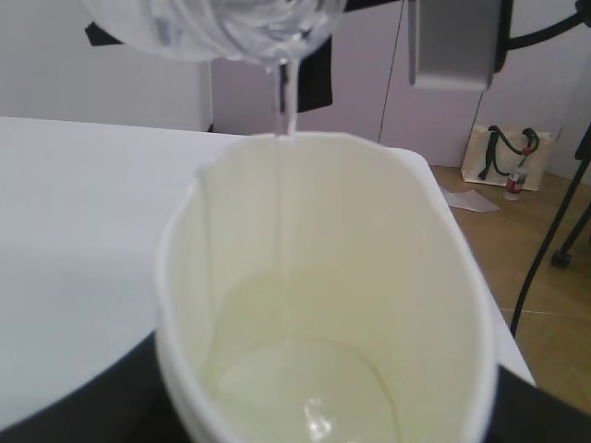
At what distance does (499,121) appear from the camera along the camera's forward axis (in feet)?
6.697

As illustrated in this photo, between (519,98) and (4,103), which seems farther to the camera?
(519,98)

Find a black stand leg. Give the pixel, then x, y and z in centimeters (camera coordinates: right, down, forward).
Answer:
(568, 235), at (99.4, 10.7, 167.1)

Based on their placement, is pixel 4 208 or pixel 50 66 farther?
pixel 50 66

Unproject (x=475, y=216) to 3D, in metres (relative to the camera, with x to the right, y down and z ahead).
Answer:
(0.694, 0.039, 1.764)

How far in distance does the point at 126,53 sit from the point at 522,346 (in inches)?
47.86

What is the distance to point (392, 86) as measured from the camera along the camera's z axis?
189.8 centimetres

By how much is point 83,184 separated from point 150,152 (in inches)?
3.06

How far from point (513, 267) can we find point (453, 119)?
77.5 cm

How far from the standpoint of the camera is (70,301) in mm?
264

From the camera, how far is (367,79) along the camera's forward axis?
1.869m

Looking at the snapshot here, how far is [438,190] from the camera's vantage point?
420mm

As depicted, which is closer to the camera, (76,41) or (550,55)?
(76,41)

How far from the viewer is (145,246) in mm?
313

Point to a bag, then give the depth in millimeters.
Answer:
(507, 160), 2021 millimeters

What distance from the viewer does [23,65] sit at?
723mm

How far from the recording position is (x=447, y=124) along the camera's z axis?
2016 mm

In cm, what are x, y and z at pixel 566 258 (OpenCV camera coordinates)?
(87.6, 17.0, 148.3)

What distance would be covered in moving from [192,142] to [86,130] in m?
0.111
